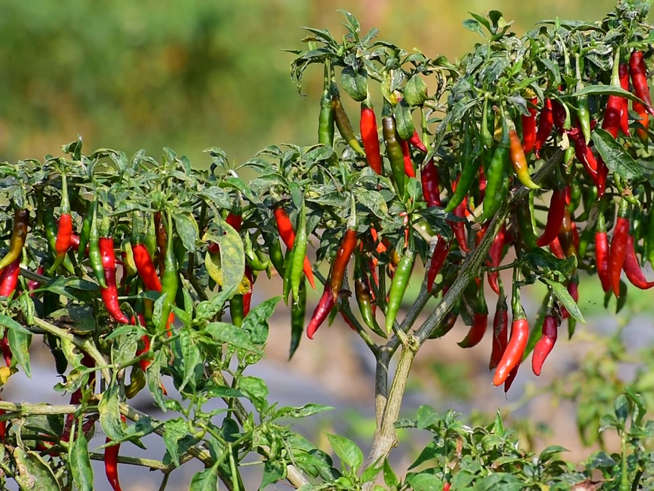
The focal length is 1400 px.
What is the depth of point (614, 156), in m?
0.988
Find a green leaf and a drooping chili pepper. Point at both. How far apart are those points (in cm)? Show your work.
Green leaf: at (80, 464), depth ≈ 97.4 cm
Drooping chili pepper: at (169, 279), depth ≈ 100.3 cm
Difference across the image ≈ 14.0 cm
Depth difference = 100.3 - 97.4 = 2.9 cm
Distance = sqrt(difference across the image^2 + depth difference^2) = sqrt(14.0^2 + 2.9^2) = 14.3 cm
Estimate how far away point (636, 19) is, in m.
1.002
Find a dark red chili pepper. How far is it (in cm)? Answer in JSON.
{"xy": [514, 341], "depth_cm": 108.5}
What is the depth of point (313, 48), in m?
1.065
